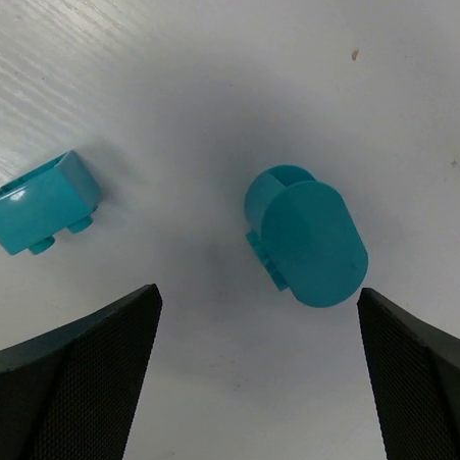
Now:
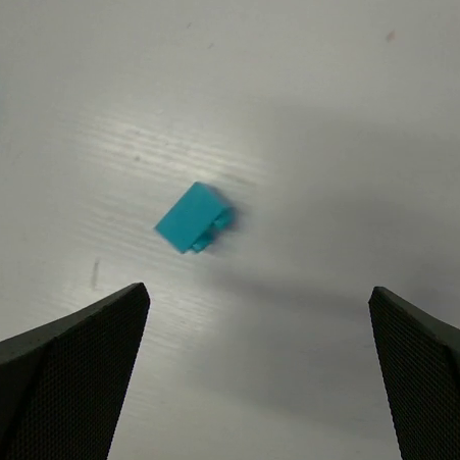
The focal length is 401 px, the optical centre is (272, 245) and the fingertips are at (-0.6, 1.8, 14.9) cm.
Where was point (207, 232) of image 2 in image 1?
[53, 237]
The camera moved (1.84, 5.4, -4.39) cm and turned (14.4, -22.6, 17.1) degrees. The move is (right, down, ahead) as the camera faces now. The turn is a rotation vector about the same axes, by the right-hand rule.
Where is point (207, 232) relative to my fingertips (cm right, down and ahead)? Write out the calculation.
In image 1: (53, 237)
Lens distortion: small
Corrected for the turn = (53, 237) rotated by (-14.4, 22.6, -17.1) degrees = (244, 372)
Disparity in y = 372 - 232 = 140 px
Pixels from centre = 372 - 245 = 127 px
Depth = (focal length * move down - pixels from centre * move ahead) / disparity = (401 * 5.4 - 127 * (-4.39)) / 140 = (2165.4 - (-557.53)) / 140 = 2722.93 / 140 = 19.4 cm
Right of the camera = (x - centre x) * depth / focal length = (207 - 272) * 19.4 / 401 = -3.1 cm
Down from the camera = (y - centre y) * depth / focal length = (232 - 245) * 19.4 / 401 = -0.6 cm
From the fingertips = (right, down, depth) - fingertips = (-3.1, -0.6, 19.4) - (-0.6, 1.8, 14.9) = (-2.5, -2.4, 4.5) cm
Between the fingers? no
